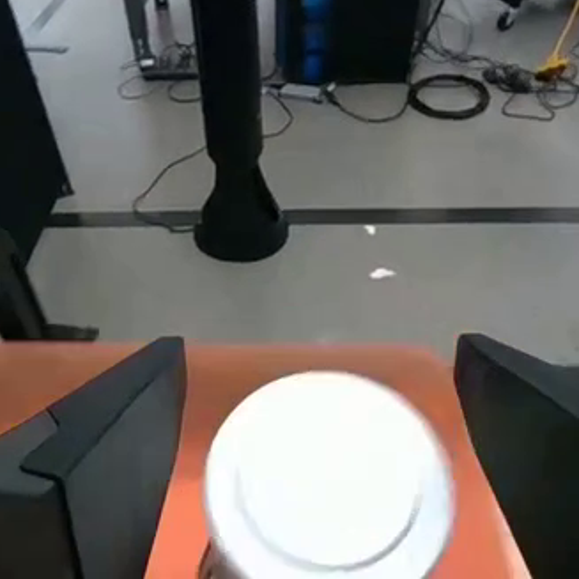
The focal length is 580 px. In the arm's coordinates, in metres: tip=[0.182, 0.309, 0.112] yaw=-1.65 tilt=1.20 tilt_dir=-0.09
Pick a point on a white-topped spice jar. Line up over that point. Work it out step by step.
White-topped spice jar: pixel (328, 471)
Where the gripper would land: (308, 395)
Error right in the image ≈ 0.002 m
Error up in the image ≈ -0.017 m
Image right, in the arm's axes = (cos(yaw), sin(yaw)) = (cos(-1.65), sin(-1.65)) = (-0.079, -0.997)
Image up, in the arm's axes = (-sin(yaw), cos(yaw)) = (0.997, -0.079)
Move = error right × image right + error up × image up = 0.002 × (-0.079, -0.997) + (-0.017) × (0.997, -0.079) = (-0.017, -0.001) m
Target = tip + move = (0.182, 0.309) + (-0.017, -0.001) = (0.165, 0.308) m
Distance to move = √((-0.017)² + (-0.001)²) = 0.017 m
Lined up to begin with (within 0.02 m)? 0.017 < 0.02, so yes
